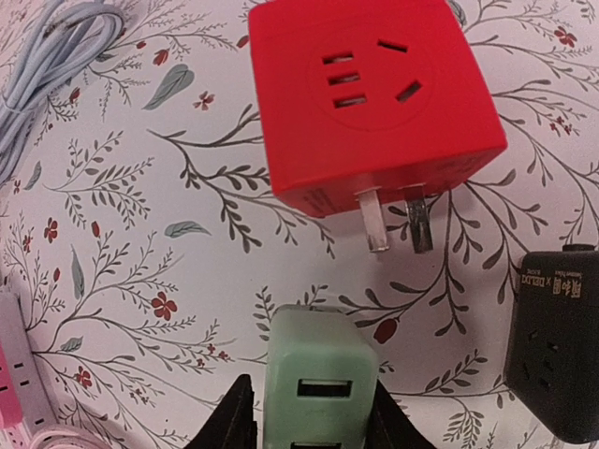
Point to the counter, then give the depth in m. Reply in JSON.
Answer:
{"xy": [123, 235], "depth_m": 0.149}

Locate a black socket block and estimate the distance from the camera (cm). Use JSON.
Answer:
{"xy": [557, 347], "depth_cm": 7.0}

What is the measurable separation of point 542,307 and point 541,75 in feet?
0.362

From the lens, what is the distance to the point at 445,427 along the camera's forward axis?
0.109m

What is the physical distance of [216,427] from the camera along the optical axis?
0.063m

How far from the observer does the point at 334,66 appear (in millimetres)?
71

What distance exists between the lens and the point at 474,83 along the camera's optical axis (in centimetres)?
6.5

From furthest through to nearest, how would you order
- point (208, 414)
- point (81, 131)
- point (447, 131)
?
point (81, 131) → point (208, 414) → point (447, 131)

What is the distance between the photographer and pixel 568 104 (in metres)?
0.109

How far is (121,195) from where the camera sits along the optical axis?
0.498ft

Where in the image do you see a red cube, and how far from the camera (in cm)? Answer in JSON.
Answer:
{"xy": [370, 104], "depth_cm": 6.9}

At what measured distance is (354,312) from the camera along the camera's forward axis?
12.3cm

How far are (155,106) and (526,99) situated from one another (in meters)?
0.186

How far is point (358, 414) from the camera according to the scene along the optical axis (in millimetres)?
68

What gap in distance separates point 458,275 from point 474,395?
5.4cm

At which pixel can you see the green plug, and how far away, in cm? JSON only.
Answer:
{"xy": [317, 369], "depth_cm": 6.8}

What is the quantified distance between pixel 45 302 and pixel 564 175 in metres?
0.303

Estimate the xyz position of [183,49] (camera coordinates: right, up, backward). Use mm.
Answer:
(-66, 98, -153)

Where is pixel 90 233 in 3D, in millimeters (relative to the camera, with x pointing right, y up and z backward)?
(-120, -6, -155)

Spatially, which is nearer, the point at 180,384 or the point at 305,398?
the point at 305,398

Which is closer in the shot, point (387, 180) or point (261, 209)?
point (387, 180)
